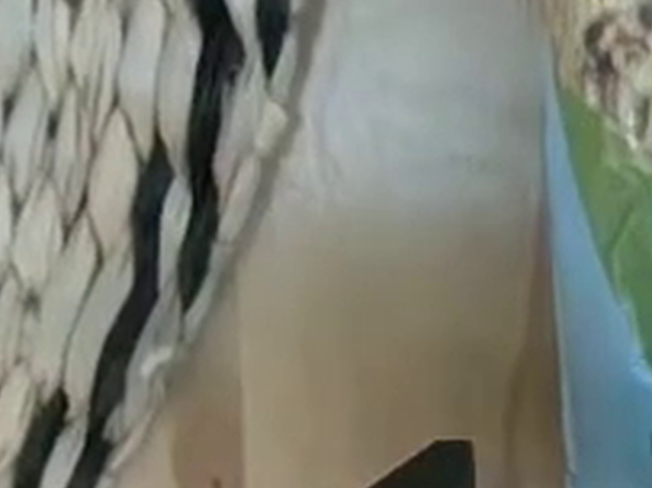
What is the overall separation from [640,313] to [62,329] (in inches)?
2.68

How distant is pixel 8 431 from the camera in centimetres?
13.1

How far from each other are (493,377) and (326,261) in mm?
23

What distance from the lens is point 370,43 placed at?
11.6 cm

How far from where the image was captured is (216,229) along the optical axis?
12.2 cm

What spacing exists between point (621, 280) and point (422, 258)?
32 mm

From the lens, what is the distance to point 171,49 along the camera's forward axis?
0.12 m

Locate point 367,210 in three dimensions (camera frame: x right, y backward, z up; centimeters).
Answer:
(0.5, -11.9, 0.4)

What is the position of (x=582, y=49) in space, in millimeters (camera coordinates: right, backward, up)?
(22, -89, 17)

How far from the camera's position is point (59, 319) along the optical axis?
0.418 feet

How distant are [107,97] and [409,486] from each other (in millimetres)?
57

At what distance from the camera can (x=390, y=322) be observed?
0.12m

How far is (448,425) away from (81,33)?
0.189 feet

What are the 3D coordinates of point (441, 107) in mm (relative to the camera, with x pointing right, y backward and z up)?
(13, -115, 15)

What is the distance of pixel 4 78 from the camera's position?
0.12 meters

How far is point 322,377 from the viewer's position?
4.86 inches

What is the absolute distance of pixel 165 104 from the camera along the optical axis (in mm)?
121

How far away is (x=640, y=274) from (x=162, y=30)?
59mm
